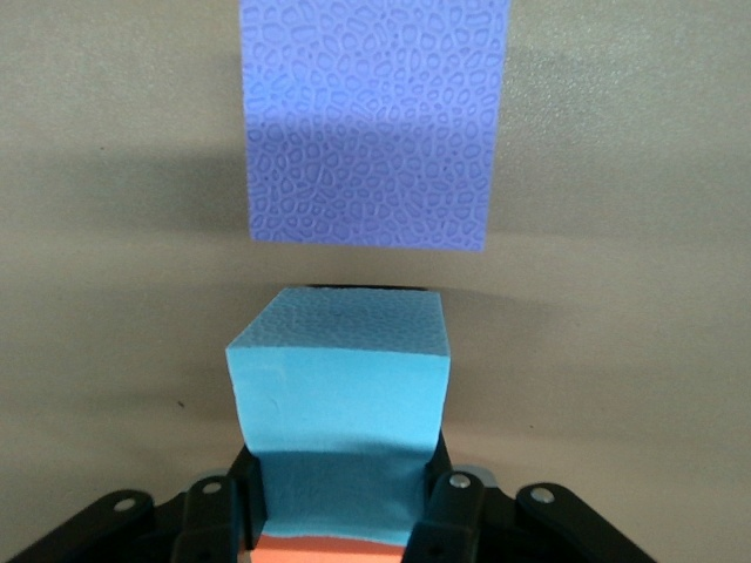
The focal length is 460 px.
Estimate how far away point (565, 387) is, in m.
0.19
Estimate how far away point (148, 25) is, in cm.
15.7
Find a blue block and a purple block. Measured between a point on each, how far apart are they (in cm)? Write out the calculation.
Blue block: at (340, 370), depth ≈ 11.7 cm
Purple block: at (373, 94), depth ≈ 10.0 cm
Gap across the image ≈ 6.5 cm
Depth gap = 11.7 - 10.0 = 1.7 cm
Distance = √(gap across the image² + depth gap²) = √(6.5² + 1.7²) = 6.7 cm
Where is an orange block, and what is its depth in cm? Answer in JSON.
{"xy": [298, 545], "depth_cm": 15.8}
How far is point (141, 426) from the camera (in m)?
0.21
